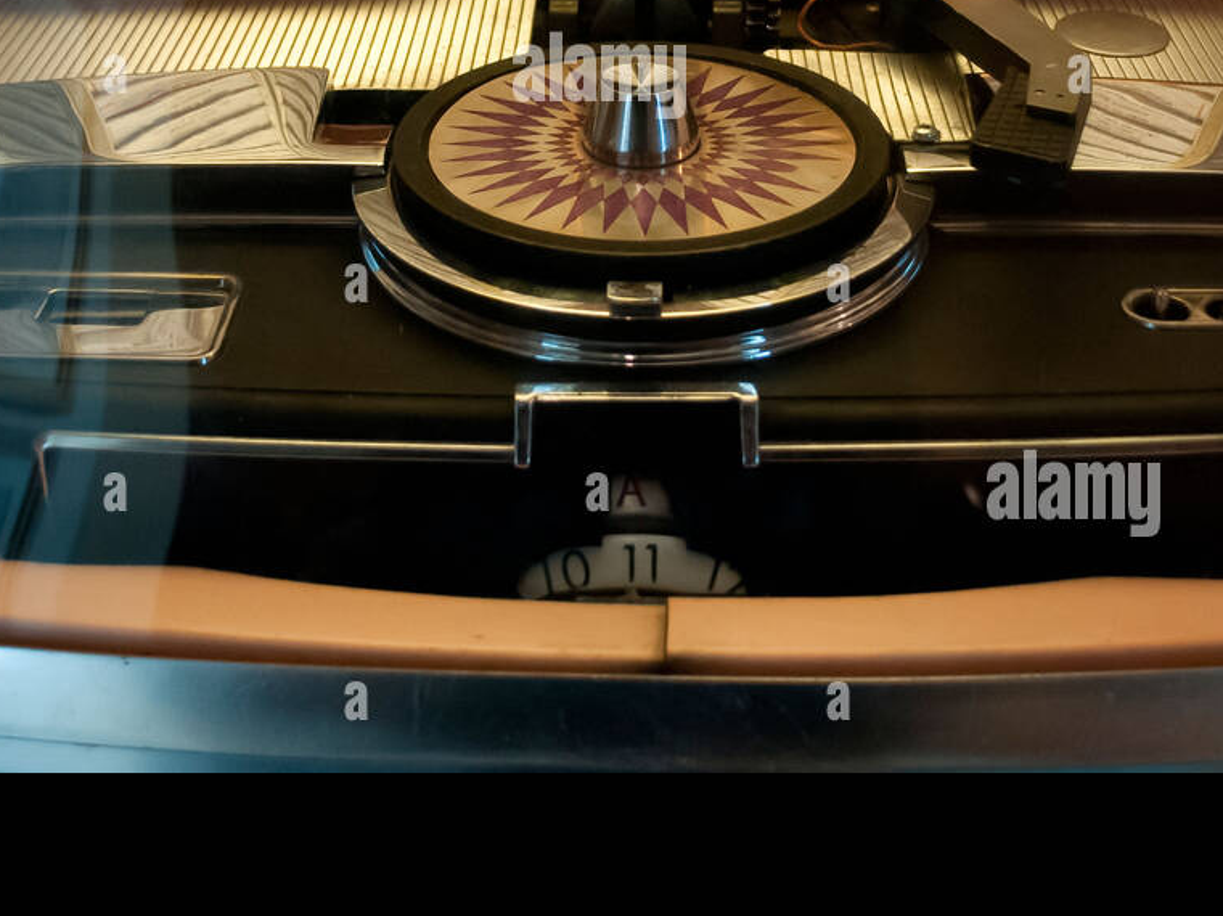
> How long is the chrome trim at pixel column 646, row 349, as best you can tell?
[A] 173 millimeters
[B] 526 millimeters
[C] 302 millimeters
A
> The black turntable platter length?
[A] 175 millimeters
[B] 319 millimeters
A
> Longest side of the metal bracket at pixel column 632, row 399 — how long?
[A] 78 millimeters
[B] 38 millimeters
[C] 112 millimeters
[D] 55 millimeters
A
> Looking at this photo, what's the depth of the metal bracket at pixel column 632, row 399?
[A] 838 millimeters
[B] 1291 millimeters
A
